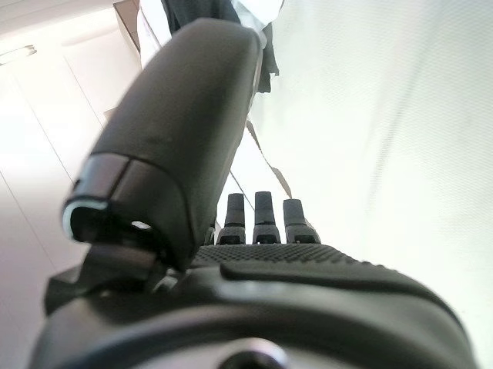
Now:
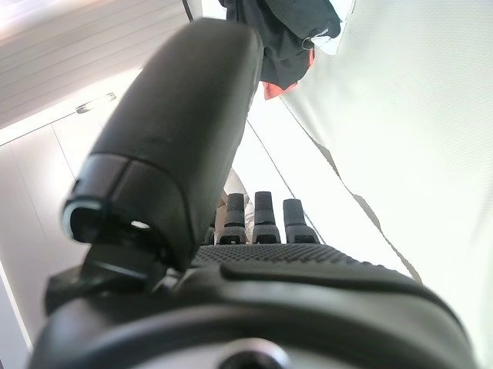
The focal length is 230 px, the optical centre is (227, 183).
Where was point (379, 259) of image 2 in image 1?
hidden
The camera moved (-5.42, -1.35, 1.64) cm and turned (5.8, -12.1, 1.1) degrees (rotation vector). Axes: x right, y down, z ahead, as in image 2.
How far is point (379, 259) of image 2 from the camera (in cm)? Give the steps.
Match in image 1: hidden, so can't triangulate
Depth by eye: about 57.1 cm
